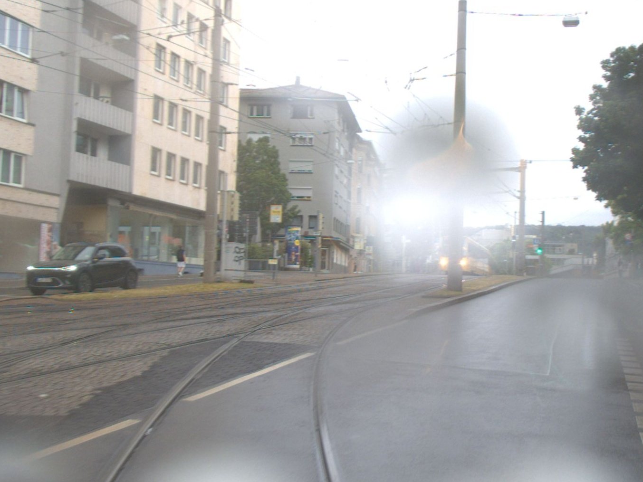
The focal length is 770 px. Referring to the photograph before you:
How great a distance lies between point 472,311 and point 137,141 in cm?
2610

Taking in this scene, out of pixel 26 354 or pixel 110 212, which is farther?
pixel 110 212

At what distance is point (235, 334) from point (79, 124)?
2795cm

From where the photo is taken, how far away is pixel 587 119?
33901 mm

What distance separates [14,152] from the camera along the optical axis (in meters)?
33.6

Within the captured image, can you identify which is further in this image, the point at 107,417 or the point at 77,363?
the point at 77,363

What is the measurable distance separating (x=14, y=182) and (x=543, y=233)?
5759 cm

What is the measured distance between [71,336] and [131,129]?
29.6 meters

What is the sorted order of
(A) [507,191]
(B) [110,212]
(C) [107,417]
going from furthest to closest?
(A) [507,191] > (B) [110,212] > (C) [107,417]

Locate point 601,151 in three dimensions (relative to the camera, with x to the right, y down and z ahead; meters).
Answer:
(12.84, -3.93, 34.59)

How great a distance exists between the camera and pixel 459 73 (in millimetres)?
26863

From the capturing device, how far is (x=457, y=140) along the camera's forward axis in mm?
26677

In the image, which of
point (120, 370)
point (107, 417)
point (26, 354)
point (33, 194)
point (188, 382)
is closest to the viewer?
point (107, 417)

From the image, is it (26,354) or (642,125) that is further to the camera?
(642,125)

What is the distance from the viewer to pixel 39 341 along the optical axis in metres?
11.7

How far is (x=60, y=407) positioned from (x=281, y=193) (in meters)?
66.2

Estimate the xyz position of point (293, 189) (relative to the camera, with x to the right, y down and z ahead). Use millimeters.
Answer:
(-2871, -5022, 78830)

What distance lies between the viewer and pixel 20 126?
33.9m

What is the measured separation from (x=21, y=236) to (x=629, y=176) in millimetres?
28448

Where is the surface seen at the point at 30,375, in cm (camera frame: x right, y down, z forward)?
(-327, 145, 881)

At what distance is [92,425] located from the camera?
21.2ft

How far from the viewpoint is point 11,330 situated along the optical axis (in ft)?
45.9

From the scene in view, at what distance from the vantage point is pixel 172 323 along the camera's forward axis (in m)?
14.8
